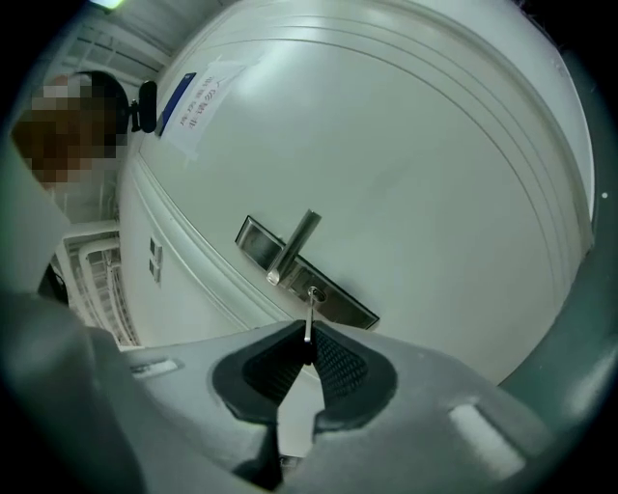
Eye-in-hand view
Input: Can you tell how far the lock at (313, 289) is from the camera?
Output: ~10in.
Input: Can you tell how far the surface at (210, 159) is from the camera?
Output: ~11in.
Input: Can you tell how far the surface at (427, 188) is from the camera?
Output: ~7in.
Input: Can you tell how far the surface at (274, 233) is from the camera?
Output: ~10in.
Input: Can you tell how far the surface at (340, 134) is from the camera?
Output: ~8in.
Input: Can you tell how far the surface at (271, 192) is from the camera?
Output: ~10in.
